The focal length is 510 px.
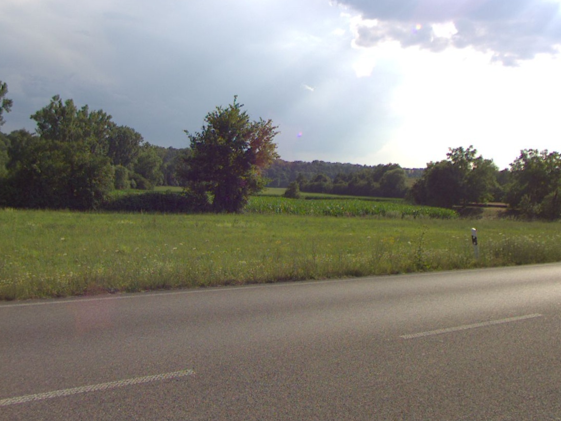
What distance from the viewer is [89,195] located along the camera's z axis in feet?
121

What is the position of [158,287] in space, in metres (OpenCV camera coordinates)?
(-2.11, 1.27, 8.55)

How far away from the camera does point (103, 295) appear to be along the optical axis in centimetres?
762

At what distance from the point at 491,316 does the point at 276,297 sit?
304 centimetres

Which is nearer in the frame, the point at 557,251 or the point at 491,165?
the point at 557,251

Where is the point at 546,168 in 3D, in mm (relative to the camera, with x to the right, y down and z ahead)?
(36243, -5599, 76359)

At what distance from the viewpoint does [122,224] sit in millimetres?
18730

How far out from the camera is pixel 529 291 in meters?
10.1

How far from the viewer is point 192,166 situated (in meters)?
41.5

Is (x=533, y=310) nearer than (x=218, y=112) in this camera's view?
Yes

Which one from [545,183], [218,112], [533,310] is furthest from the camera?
[545,183]

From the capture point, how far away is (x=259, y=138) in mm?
42004

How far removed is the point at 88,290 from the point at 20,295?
104cm

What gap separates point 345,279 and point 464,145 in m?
76.8

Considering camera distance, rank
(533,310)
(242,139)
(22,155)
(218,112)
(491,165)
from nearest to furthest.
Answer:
(533,310)
(22,155)
(242,139)
(218,112)
(491,165)

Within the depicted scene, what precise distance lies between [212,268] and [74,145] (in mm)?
30518

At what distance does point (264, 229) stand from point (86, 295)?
500 inches

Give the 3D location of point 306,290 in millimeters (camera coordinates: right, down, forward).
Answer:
(402, 1311, 8808)

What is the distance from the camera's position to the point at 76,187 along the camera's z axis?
3736 centimetres

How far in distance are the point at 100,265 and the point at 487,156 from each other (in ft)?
264

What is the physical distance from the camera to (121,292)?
7952 mm

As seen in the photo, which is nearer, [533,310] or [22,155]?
[533,310]

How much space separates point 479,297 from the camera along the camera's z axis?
9.21m
